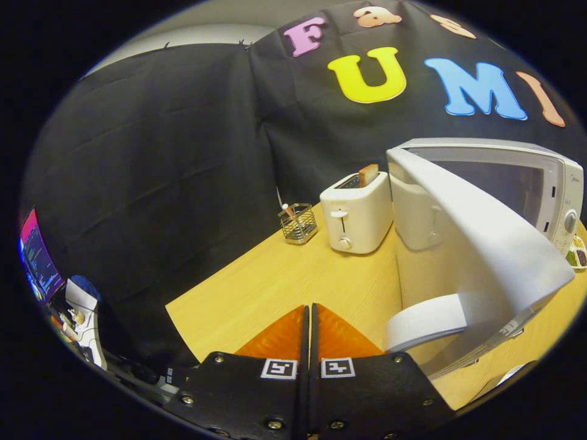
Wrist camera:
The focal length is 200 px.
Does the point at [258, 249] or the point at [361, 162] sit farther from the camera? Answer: point at [361, 162]
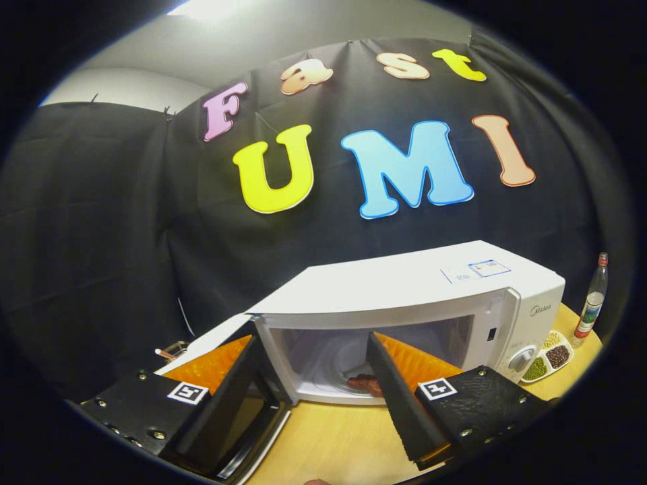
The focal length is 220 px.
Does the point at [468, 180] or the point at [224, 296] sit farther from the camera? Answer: point at [224, 296]
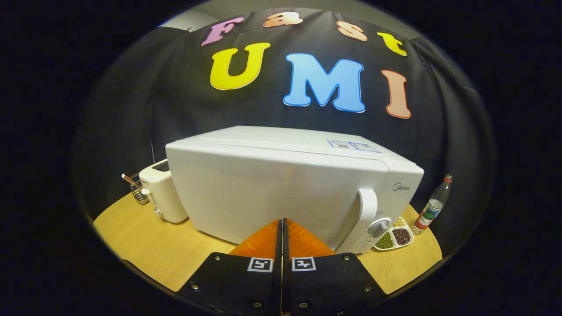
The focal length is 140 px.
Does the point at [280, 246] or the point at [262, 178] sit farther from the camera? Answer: point at [262, 178]
